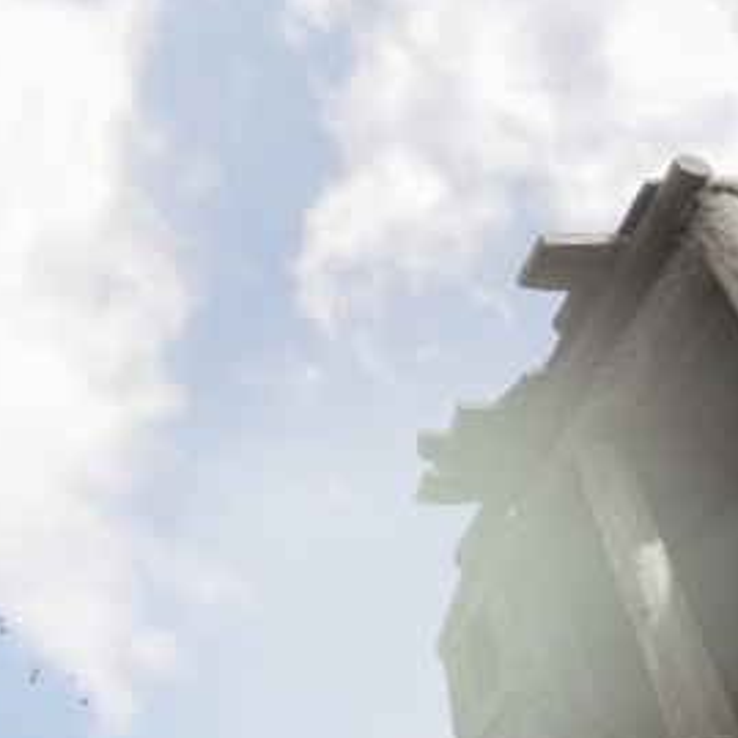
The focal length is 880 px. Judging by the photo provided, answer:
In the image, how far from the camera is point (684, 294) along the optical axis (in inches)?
308

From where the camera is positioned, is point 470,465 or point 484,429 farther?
point 470,465

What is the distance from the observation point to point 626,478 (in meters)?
8.46

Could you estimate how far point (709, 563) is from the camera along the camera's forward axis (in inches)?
416

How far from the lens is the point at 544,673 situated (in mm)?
9243

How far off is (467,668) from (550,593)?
1726 millimetres

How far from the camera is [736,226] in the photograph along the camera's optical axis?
24.7 feet

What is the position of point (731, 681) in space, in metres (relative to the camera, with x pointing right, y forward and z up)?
(3.66, 9.90, -3.36)

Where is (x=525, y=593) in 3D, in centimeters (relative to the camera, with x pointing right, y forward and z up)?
(162, 999, -253)

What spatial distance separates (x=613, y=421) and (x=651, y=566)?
1482mm

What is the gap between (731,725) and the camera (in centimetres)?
659

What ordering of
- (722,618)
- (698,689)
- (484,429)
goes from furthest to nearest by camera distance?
(722,618)
(484,429)
(698,689)

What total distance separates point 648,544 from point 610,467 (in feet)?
3.01

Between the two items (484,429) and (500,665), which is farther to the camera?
(500,665)

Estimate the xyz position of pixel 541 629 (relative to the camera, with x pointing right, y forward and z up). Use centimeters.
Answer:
(175, 967, -283)

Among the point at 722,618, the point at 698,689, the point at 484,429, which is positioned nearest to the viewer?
the point at 698,689

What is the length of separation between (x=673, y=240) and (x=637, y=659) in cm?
659

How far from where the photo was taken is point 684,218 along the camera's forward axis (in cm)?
790

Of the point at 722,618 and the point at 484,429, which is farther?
the point at 722,618

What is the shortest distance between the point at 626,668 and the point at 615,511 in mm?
5282

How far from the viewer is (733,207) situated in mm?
7697

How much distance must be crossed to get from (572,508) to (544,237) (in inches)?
115

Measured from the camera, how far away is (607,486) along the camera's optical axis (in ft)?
27.6
